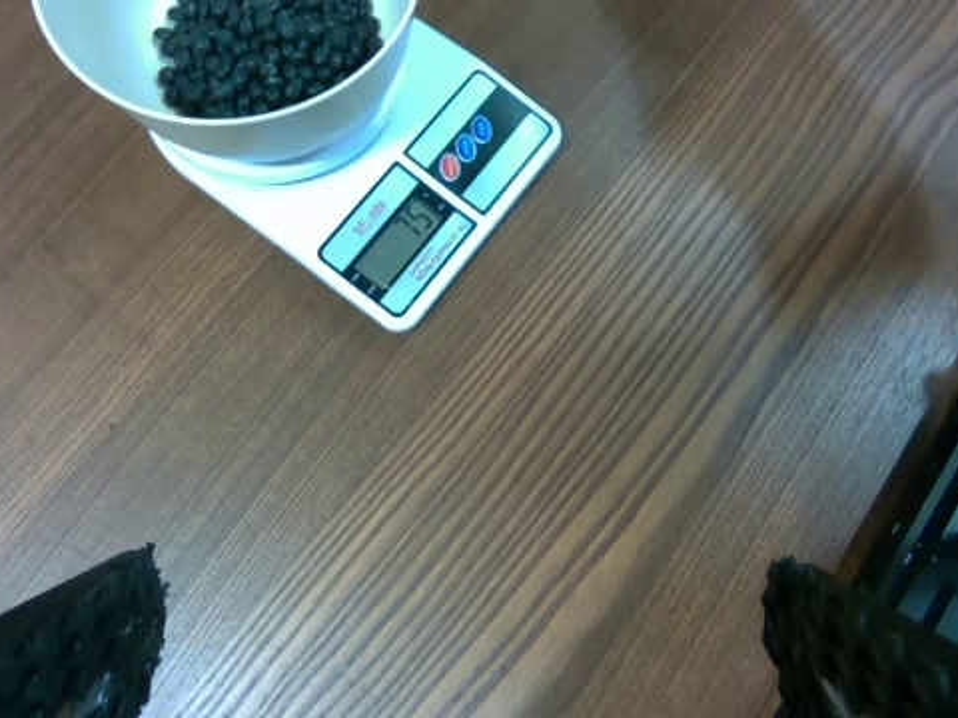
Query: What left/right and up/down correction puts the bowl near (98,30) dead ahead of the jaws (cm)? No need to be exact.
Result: 18 left, 8 up
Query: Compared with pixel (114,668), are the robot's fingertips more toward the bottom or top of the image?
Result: top
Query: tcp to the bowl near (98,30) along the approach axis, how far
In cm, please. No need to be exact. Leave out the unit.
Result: 26
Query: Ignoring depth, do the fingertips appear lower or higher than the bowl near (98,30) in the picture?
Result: lower
